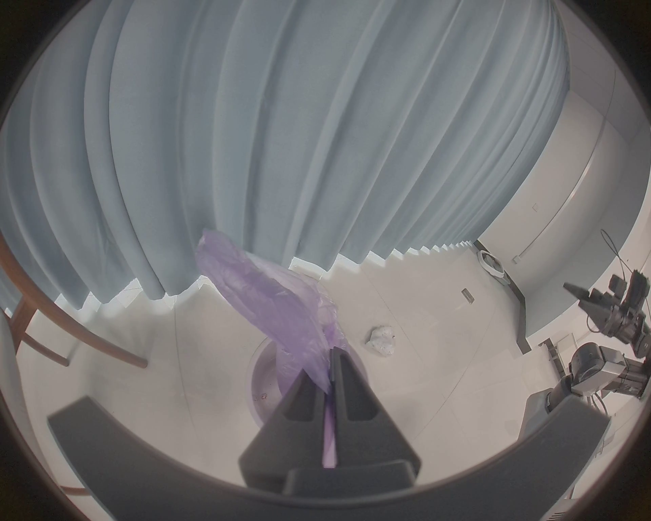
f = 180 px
Q1. Can you measure the point at (180,240) to the point at (391,213)? (in m)
A1. 0.697 metres

Q2. From this vantage point, how far off is the point at (422,372)? (in m)
A2. 0.572 metres

Q3. What's farther from the viewpoint: the point at (425,253) or the point at (180,240)?
A3. the point at (425,253)

Q4. Depth estimate for the point at (267,253), please. (in m)
A4. 0.568 metres

